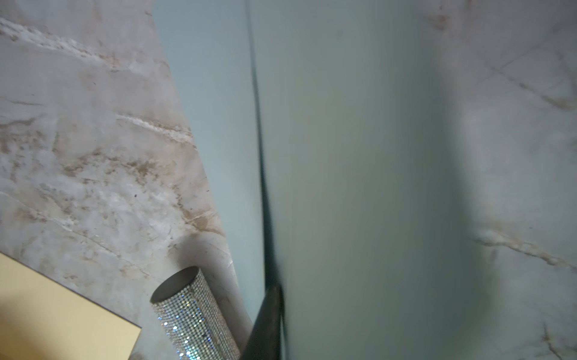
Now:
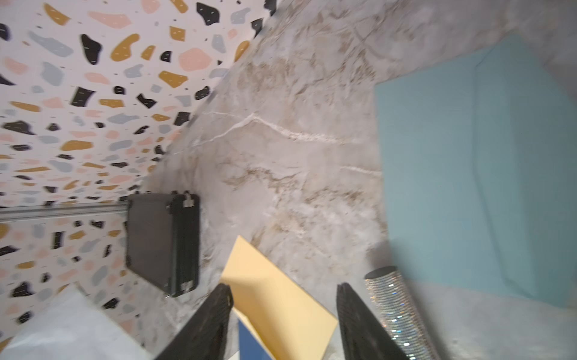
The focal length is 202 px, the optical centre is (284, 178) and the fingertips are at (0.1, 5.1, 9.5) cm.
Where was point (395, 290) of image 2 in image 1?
[190, 308]
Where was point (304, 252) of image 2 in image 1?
[81, 251]
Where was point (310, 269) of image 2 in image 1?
[94, 273]
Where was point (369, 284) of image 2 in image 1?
[158, 309]
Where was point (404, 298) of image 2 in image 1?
[203, 313]
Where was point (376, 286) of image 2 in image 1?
[166, 309]
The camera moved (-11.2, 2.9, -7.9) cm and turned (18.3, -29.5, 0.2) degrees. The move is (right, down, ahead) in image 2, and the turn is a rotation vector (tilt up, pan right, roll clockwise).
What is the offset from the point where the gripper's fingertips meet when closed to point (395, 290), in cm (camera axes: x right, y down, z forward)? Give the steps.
Same point in image 1: (190, 308)
Lens distortion: small
Without the rotation = (190, 308) rotated by (-18.3, 29.5, -0.2) degrees = (291, 403)
Shift in y = 403 - 290 = 113 px
Pixels from centre = 403 - 178 = 225 px
Depth = (focal length * move down - pixels from centre * move ahead) / shift = (202 * 2.9 - 225 * (-7.9)) / 113 = (585.8 - (-1777.5)) / 113 = 2363.3 / 113 = 20.9 cm
Right of the camera ≈ 11.4 cm
Down from the camera ≈ 10.8 cm
Offset = (right, down, depth) - fingertips = (11.4, 10.8, 20.9) - (0.1, 5.1, 9.5) = (11.3, 5.7, 11.4) cm
Between the fingers? no
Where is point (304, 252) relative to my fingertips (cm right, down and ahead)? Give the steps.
Same point in image 1: (81, 251)
Lens distortion: small
Without the rotation = (81, 251) rotated by (-18.3, 29.5, -0.2) degrees = (213, 300)
Shift in x = 213 - 304 = -91 px
Pixels from centre = 213 - 284 = -71 px
Depth = (focal length * move right - pixels from centre * move ahead) / shift = (202 * (-11.2) - (-71) * (-7.9)) / (-91) = (-2262.4 - 560.9) / (-91) = -2823.3 / (-91) = 31.0 cm
Right of the camera ≈ 3.2 cm
Down from the camera ≈ 10.6 cm
Offset = (right, down, depth) - fingertips = (3.2, 10.6, 31.0) - (0.1, 5.1, 9.5) = (3.1, 5.5, 21.5) cm
Between the fingers? no
